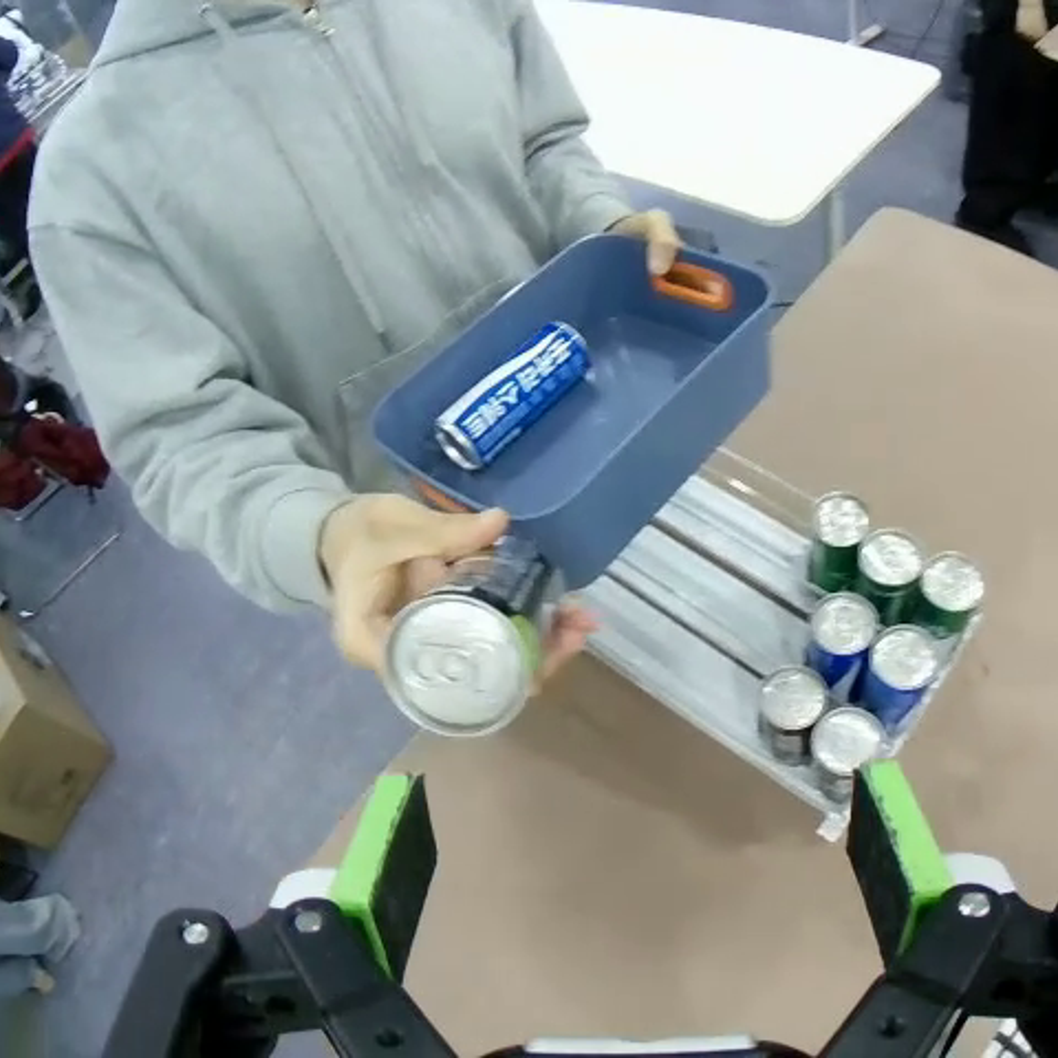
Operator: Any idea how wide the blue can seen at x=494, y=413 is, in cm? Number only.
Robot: 5.1
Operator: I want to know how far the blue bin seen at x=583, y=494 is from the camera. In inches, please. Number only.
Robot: 18.5
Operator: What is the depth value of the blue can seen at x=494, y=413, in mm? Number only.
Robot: 594
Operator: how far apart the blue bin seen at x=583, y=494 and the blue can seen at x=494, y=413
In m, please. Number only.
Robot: 0.162
